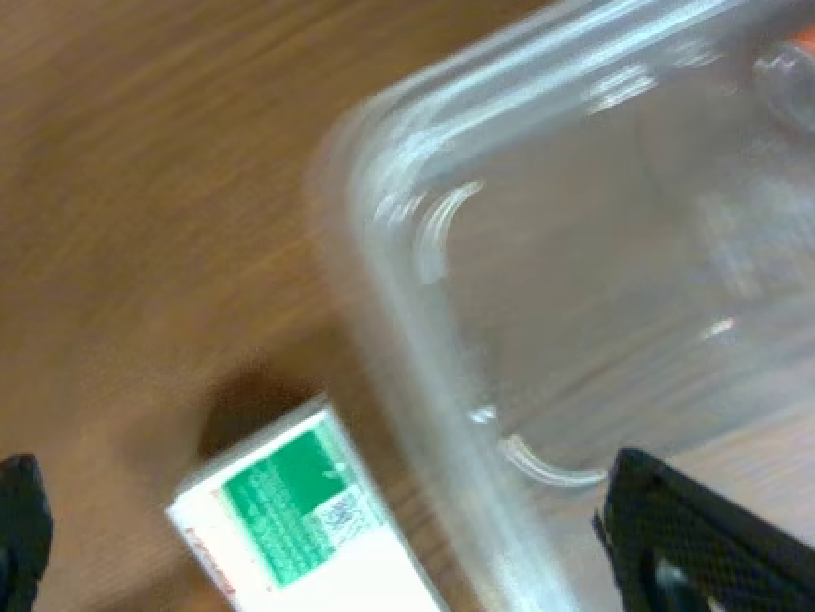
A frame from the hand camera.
The white-and-green Panadol box @ [280, 515] stays put; if you carried the container @ [640, 266] there, would you move it right or left across the image?

left

To get the white-and-green Panadol box @ [280, 515] to the container @ [640, 266], which way does it have to go in the frame: down or up?

up

Will moving the gripper forward by 200 millimetres overshoot the container @ [640, 266] at the fingertips? Reply YES or NO.

YES.

